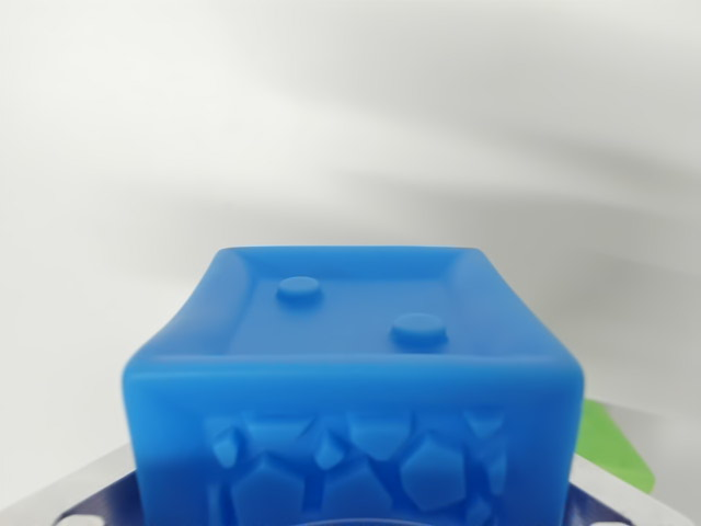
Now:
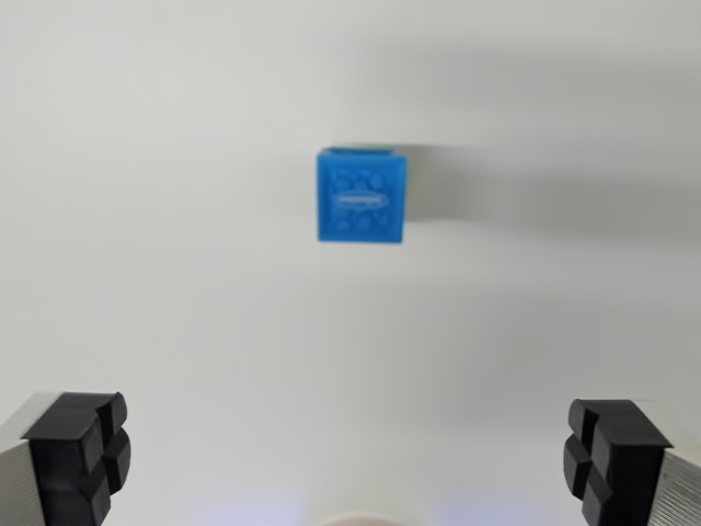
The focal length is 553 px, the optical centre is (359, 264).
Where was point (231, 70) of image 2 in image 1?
[355, 236]
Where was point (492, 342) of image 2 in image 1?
out of view
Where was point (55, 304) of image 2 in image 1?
out of view
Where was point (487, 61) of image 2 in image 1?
out of view
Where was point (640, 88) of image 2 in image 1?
out of view
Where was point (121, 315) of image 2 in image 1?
out of view
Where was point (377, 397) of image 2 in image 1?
out of view
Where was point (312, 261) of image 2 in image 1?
out of view
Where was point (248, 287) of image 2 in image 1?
out of view
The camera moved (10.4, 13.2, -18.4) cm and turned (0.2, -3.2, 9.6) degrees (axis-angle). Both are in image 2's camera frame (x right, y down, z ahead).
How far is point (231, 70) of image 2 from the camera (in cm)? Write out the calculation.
In image 1: (355, 236)
Lens distortion: small
With the camera's turn undone = (355, 236) rotated by (-0.2, 3.2, -9.6) degrees = (381, 236)
Parallax in y = 236 - 70 = 166 px
Pixels from centre = 236 - 264 = -28 px
Depth = (focal length * move down - pixels from centre * move ahead) / parallax = (553 * 13.2 - (-28) * (-18.4)) / 166 = (7299.6 - 515.2) / 166 = 6784.4 / 166 = 40.9 cm
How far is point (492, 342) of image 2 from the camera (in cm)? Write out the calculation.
In image 1: out of view, so can't triangulate
Depth: about 47.3 cm
